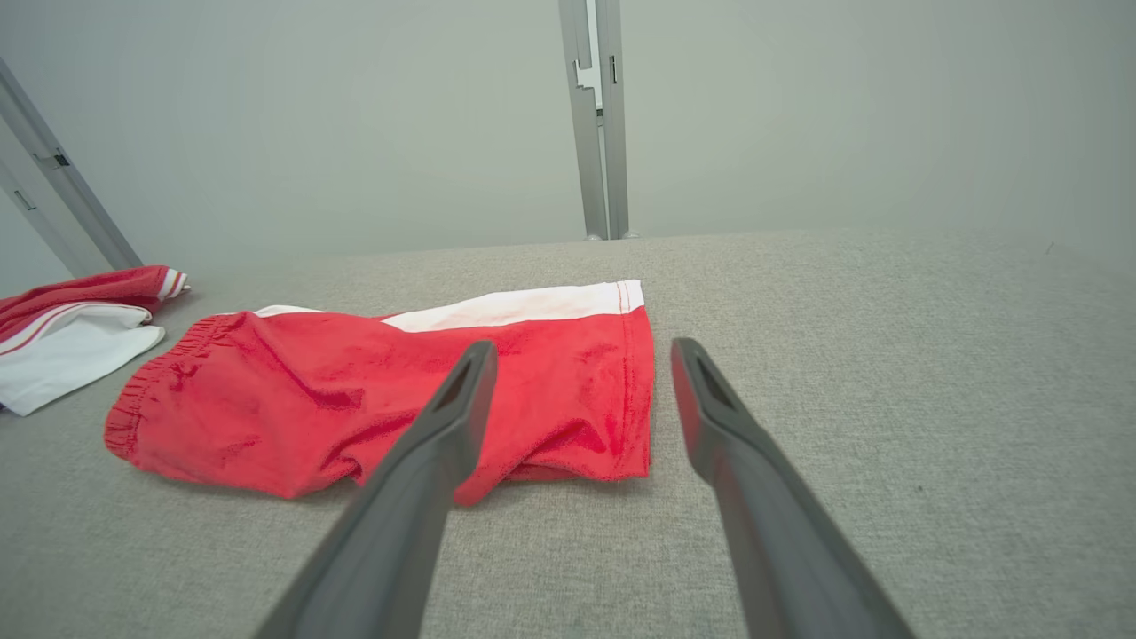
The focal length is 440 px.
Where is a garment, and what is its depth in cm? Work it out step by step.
Pixel: (278, 402)
Opposite edges: (105, 424), (652, 384)
Apparent span = √((652 − 105)² + (424 − 384)²) = 548 px
Physical span ≈ 31.2 cm
Distance from the camera = focal length × physical span / apparent span = 440 × 31.2 / 548 = 25.1 cm
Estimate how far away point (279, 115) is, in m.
0.708
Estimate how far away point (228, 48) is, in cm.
65.3
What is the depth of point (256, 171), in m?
0.770
